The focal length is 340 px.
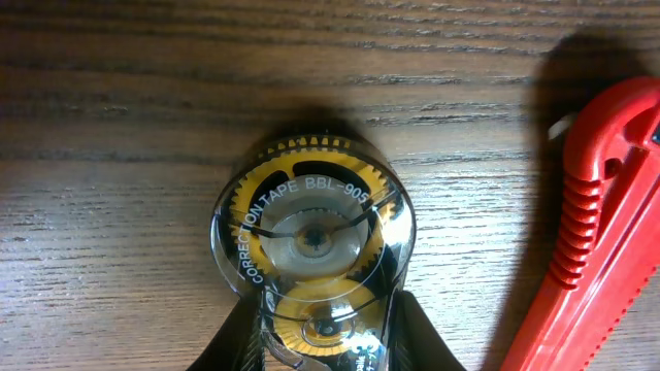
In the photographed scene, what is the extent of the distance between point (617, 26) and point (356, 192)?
0.072m

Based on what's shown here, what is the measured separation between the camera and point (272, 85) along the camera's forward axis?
0.249 ft

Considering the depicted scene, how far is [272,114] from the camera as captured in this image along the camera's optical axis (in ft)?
0.258

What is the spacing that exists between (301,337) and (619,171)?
8.7cm

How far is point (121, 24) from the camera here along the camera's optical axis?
0.068 metres

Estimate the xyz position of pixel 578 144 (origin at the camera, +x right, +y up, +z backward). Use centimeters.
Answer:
(5.8, 0.9, -7.6)

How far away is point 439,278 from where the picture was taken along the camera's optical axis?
0.104 metres

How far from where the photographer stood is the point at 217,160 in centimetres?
8.2

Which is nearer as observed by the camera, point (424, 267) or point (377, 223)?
point (377, 223)

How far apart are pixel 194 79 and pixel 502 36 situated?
0.231 ft

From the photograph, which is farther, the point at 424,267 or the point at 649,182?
the point at 424,267

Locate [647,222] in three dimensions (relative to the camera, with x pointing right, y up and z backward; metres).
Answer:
(0.079, -0.009, -0.082)

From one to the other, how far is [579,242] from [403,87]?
0.061 meters

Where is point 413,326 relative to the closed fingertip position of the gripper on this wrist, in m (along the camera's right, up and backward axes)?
(0.018, 0.005, 0.025)

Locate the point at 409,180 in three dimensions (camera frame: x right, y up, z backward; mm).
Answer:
(22, 1, -89)

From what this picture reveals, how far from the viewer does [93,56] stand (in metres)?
0.070

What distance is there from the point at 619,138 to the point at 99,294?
139 millimetres

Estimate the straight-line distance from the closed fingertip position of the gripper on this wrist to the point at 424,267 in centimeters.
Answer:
3.2

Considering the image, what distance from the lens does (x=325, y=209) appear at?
0.248 feet

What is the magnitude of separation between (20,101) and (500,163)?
115 millimetres

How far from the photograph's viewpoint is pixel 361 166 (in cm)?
7.3

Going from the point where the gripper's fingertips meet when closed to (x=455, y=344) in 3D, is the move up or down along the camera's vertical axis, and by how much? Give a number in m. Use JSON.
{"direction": "down", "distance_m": 0.021}

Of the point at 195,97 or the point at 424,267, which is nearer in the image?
the point at 195,97

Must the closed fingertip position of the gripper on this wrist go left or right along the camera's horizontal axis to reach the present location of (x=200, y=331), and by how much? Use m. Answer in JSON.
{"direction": "left", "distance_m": 0.039}

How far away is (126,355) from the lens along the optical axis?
0.106 metres
